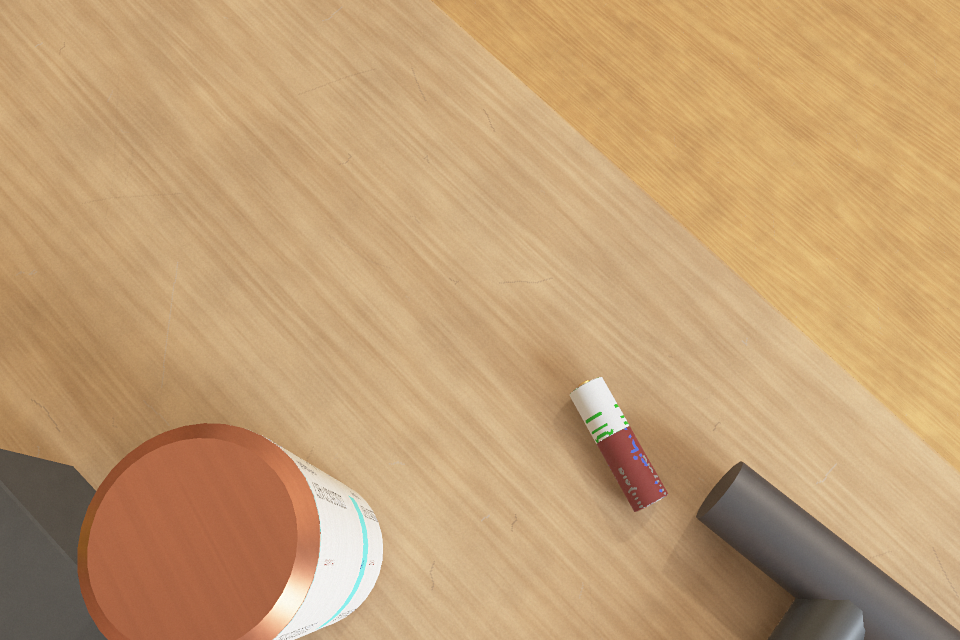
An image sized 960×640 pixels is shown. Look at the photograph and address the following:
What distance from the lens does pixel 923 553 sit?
30.5 centimetres

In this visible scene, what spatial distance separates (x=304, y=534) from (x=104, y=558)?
0.042 meters

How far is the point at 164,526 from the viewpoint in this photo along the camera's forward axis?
0.178 metres

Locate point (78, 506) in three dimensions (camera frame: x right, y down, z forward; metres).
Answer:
(-0.137, 0.063, 0.280)

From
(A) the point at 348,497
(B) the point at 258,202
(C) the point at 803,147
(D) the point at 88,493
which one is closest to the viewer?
(A) the point at 348,497

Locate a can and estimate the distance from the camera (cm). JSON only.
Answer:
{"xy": [223, 541], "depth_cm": 17.7}

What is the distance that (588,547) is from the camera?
30.6 centimetres

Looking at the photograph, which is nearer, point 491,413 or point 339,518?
point 339,518

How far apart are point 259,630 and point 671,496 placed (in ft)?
0.599

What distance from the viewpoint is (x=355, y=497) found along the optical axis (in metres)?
0.273

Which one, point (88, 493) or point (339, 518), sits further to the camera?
point (88, 493)

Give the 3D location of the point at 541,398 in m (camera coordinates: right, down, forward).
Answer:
(0.024, 0.031, 0.322)

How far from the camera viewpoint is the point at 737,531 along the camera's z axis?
28.6 cm

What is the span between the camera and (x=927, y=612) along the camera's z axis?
27.8cm

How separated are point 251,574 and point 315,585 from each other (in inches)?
0.62

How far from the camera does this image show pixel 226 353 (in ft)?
1.072

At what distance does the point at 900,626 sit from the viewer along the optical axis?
27.3 cm

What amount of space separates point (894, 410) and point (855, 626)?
1.081m
